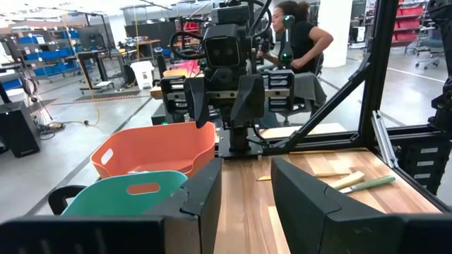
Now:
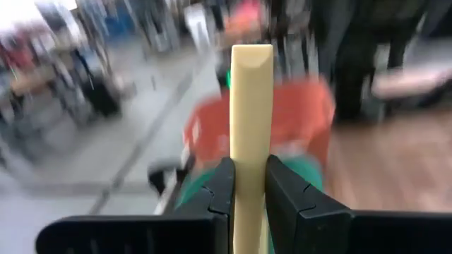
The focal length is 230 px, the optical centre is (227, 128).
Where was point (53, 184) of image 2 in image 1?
out of view
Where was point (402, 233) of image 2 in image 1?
on the gripper
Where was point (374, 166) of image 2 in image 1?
[247, 192]
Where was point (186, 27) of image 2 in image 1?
[131, 75]
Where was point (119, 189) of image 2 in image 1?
hidden
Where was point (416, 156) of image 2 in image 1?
hidden
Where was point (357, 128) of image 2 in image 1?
[243, 166]
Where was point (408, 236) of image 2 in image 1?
on the gripper
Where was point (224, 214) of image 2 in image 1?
on the gripper
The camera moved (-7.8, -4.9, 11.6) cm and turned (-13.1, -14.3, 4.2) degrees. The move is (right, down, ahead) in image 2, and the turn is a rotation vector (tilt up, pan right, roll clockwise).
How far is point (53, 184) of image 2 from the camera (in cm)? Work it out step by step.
Same point in image 1: out of view, so can't triangulate
Depth ≈ 229.4 cm
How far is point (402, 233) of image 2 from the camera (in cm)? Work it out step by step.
Same point in image 1: it moves with the camera, so can't triangulate
Depth ≈ 3.6 cm
